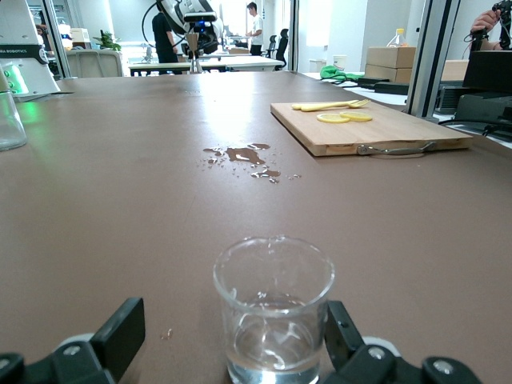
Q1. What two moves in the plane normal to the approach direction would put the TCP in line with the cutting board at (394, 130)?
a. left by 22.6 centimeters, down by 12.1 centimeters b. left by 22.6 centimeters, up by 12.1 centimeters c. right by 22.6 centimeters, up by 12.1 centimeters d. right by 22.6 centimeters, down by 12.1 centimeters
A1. c

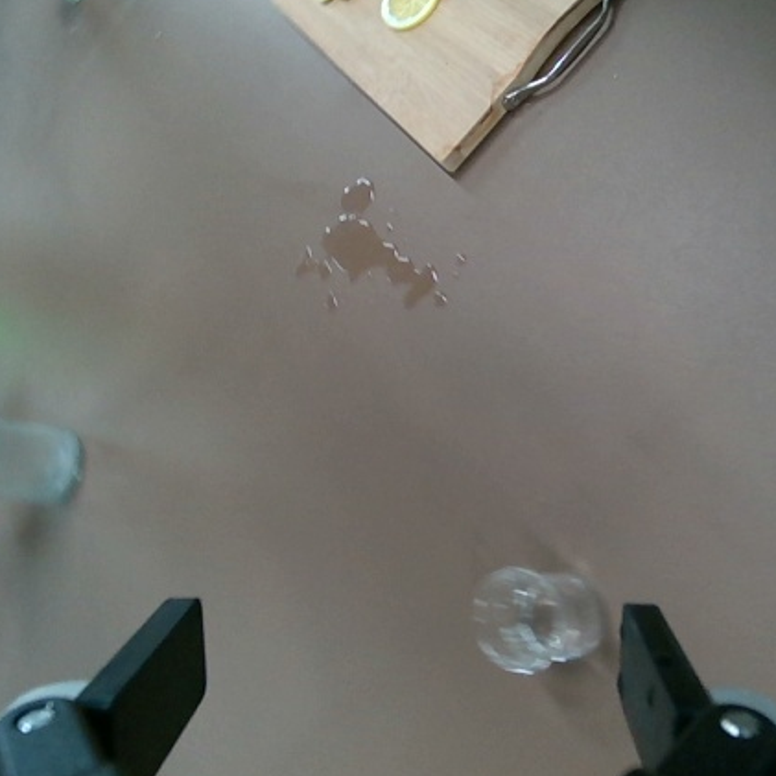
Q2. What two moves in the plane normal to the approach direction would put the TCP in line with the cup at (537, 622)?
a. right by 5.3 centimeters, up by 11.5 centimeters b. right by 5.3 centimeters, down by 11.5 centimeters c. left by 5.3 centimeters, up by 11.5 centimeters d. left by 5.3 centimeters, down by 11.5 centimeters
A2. b

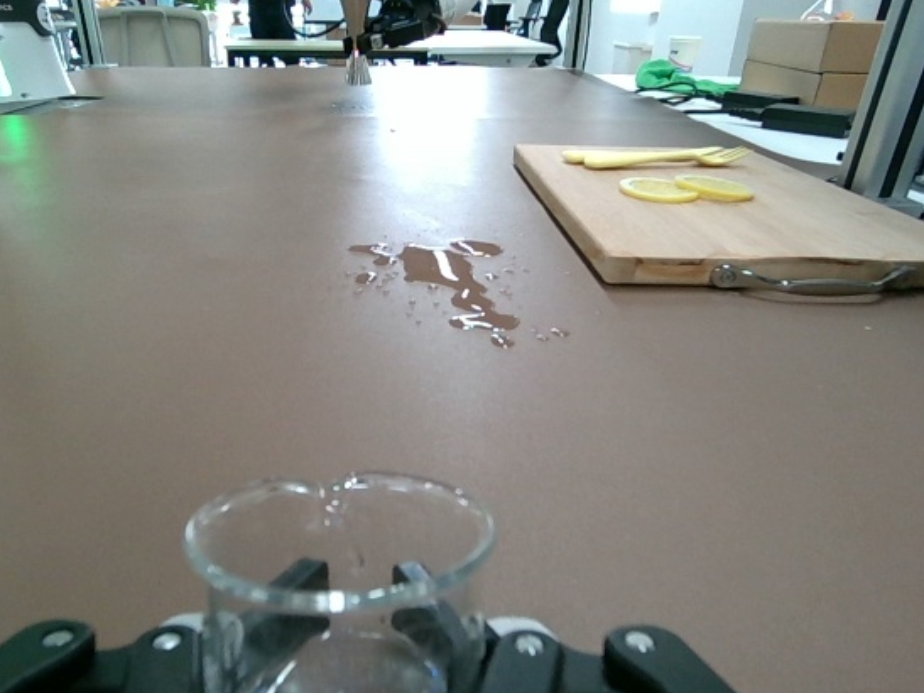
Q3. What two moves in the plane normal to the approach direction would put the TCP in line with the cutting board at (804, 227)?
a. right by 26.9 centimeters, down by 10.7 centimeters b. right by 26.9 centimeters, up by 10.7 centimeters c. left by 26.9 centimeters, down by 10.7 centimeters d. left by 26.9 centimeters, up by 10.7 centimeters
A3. b

